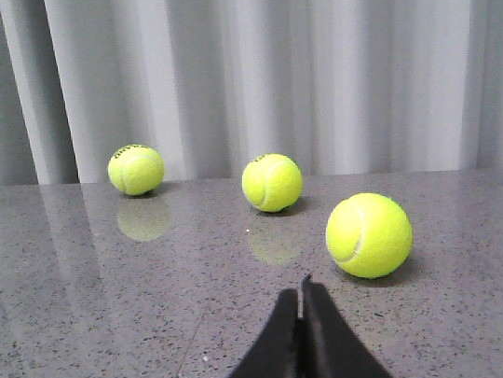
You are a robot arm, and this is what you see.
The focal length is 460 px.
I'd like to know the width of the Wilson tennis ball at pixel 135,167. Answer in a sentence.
I'd estimate 0.068 m.
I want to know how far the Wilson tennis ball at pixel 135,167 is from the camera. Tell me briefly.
Somewhere near 0.575 m.
